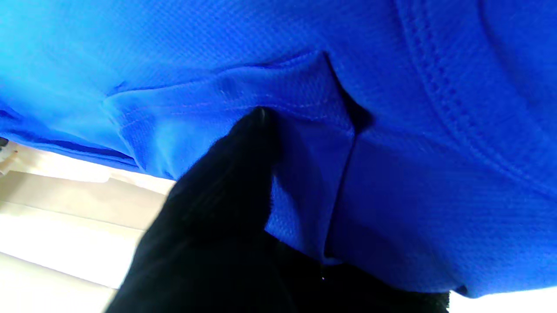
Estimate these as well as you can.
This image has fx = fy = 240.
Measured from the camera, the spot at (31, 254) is 0.365 m away.
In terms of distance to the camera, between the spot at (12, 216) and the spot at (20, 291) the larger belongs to the spot at (12, 216).
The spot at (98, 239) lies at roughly 0.362 m from the camera.
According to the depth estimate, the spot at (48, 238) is 0.374 m from the camera.
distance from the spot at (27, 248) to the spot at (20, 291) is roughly 0.063 m
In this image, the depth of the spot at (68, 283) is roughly 0.337 m.
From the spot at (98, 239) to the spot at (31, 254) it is 0.114 m.
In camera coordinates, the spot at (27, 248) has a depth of 0.371 m.
